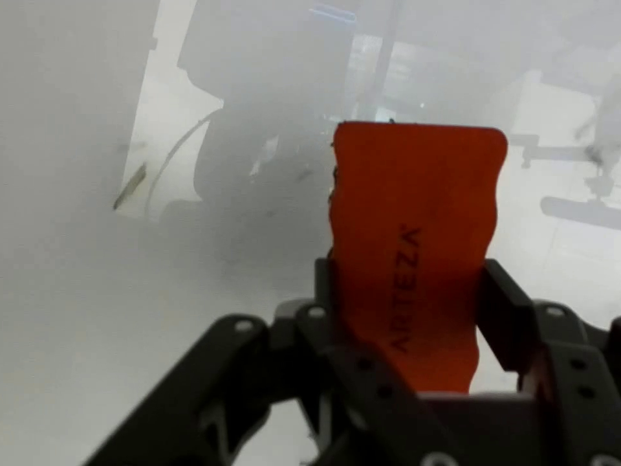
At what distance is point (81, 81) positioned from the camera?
0.865 feet

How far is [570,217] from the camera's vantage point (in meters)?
0.286

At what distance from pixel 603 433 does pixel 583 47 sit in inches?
10.51

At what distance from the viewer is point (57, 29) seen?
0.850 ft

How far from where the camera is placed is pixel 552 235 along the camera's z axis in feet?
0.944

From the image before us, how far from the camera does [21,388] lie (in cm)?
28.8

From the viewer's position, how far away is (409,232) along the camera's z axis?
14.8 centimetres

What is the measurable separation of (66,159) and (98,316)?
0.092 m

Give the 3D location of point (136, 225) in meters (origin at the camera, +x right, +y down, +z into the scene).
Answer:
(-0.100, -0.004, 0.275)

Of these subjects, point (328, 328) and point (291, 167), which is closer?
point (328, 328)

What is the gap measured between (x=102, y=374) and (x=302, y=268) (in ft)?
0.444

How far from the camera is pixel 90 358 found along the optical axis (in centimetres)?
28.4

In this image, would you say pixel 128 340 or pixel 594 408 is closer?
pixel 594 408

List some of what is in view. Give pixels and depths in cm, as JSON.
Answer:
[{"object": "red-orange eraser", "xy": [417, 187], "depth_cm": 14.5}]

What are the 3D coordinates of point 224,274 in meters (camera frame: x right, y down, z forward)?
(-0.051, 0.024, 0.280)

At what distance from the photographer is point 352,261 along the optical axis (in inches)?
5.96

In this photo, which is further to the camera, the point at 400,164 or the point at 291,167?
the point at 291,167

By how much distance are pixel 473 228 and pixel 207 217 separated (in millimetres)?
169
